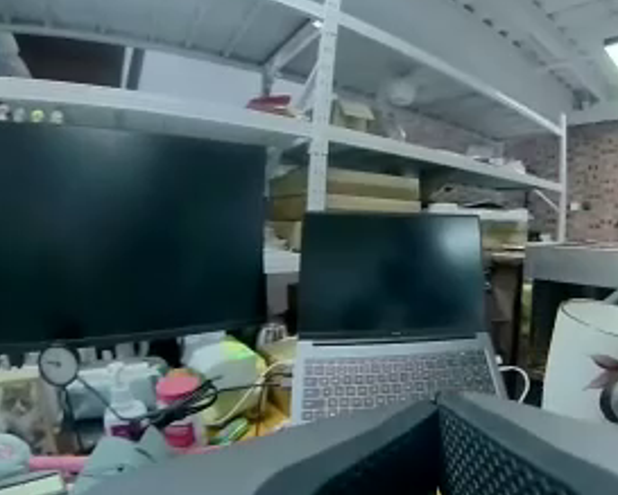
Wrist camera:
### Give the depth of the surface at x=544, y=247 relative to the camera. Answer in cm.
About 59.8 cm from the camera.

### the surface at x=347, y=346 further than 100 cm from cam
no

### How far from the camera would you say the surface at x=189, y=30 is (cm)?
The surface at x=189, y=30 sits about 122.5 cm away.

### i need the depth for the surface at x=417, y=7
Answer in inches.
Close to 76.6 in.

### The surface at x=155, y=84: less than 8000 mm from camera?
yes

